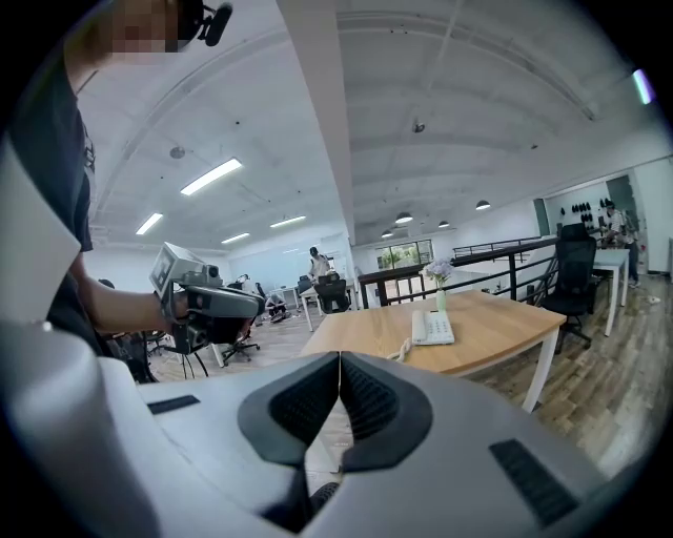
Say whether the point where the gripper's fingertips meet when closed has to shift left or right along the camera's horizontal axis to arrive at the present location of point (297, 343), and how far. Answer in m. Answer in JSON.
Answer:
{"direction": "left", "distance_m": 0.725}

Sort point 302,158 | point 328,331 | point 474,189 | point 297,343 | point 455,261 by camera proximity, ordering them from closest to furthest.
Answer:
point 328,331 → point 455,261 → point 297,343 → point 302,158 → point 474,189

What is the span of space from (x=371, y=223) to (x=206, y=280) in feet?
20.964

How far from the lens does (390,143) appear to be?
2.849 meters

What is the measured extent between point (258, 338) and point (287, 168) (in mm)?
3851

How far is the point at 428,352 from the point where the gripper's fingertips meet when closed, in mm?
563

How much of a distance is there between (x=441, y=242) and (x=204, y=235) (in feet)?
30.208

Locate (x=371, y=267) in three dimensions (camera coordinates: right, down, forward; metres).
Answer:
(1.254, -0.234, 6.042)

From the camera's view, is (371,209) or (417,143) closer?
(417,143)

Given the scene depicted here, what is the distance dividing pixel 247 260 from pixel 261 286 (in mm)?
1177

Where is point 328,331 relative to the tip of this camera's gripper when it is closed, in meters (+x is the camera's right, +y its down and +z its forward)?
(-0.056, 0.294, 0.810)

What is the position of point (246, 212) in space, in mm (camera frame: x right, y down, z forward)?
(-3029, -1991, 4583)

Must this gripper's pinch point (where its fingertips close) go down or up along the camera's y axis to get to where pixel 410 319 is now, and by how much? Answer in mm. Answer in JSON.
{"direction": "down", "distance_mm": 210}

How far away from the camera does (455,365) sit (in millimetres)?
389

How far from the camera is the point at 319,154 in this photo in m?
3.011

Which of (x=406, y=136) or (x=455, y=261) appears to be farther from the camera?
(x=406, y=136)

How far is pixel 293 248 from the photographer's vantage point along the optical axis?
5671 mm

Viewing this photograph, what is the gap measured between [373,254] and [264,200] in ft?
14.060

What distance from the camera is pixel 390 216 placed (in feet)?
19.799

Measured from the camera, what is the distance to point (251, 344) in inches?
106.91

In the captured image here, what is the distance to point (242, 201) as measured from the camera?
12.939 ft

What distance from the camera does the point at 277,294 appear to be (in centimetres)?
485.2

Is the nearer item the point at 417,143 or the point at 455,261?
the point at 455,261

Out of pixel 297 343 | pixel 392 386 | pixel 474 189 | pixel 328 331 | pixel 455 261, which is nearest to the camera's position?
pixel 392 386

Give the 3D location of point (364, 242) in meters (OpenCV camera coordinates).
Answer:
(0.982, -1.223, 6.083)

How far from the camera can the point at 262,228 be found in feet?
18.064

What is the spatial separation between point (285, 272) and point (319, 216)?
2.364 metres
